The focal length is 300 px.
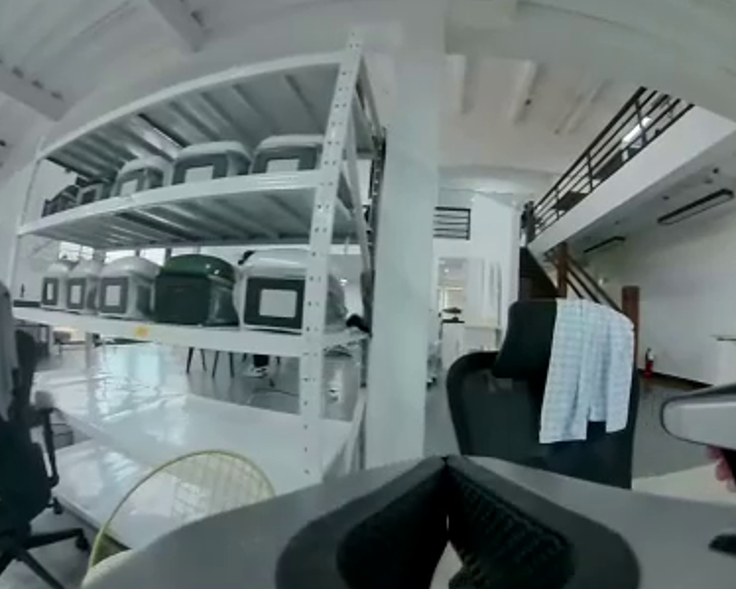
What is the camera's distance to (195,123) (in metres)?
1.134

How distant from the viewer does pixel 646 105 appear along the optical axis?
2.093 meters

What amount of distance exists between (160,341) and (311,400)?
0.487 metres

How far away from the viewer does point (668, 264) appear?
2668 mm

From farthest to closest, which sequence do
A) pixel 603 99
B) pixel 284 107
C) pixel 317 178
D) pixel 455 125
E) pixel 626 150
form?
1. pixel 455 125
2. pixel 603 99
3. pixel 626 150
4. pixel 284 107
5. pixel 317 178

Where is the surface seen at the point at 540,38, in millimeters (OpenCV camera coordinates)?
(821, -1382, 1121)

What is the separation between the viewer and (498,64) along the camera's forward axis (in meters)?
4.265

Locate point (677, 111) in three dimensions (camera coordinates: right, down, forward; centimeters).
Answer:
(289.8, -190.8, 167.3)

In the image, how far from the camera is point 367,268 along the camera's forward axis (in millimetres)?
1185

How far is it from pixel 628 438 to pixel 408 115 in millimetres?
1374

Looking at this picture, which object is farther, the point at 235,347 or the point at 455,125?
the point at 455,125

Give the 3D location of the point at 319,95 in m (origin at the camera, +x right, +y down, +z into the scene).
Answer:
(-0.195, -0.700, 0.972)

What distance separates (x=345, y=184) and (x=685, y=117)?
115.69 inches

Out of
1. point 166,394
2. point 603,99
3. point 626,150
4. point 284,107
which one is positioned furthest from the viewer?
point 603,99

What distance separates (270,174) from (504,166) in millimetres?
6367

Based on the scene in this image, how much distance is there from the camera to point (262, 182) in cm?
76.7

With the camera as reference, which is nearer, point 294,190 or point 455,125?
point 294,190

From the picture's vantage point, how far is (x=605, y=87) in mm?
3629

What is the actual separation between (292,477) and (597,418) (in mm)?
795

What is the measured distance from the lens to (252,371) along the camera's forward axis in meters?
3.759

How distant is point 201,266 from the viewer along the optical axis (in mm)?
990

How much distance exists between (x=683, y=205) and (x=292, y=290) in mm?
3980
